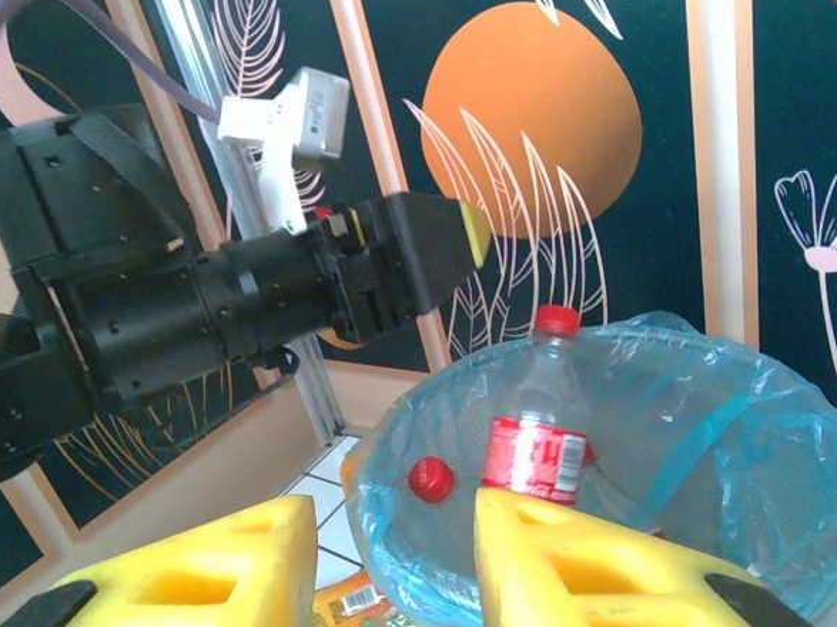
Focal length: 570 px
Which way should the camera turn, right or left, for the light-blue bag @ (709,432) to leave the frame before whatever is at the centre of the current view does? Left.
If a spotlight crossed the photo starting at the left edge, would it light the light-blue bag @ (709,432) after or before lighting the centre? After.
